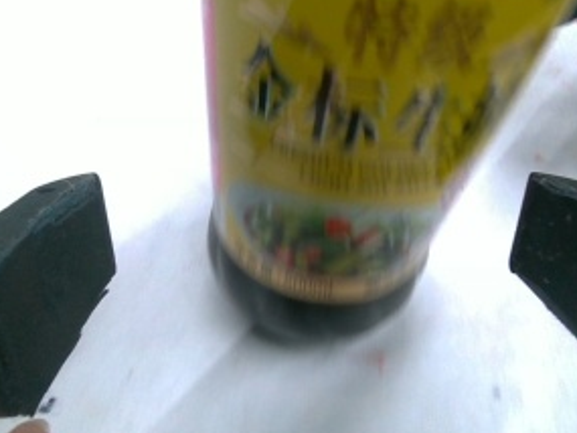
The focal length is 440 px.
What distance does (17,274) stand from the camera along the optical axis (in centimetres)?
6.5

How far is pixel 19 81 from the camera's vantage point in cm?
24.8

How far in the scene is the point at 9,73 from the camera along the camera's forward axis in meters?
0.249

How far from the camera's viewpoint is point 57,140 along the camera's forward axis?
22.6 cm

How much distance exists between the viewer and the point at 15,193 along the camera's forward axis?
18.3 centimetres

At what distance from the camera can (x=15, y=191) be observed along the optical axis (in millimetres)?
184

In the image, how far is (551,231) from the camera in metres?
0.088

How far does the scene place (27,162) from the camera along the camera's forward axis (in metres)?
0.201

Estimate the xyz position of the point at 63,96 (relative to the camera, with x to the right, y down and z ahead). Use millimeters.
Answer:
(-133, -71, 260)

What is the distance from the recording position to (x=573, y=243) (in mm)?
83
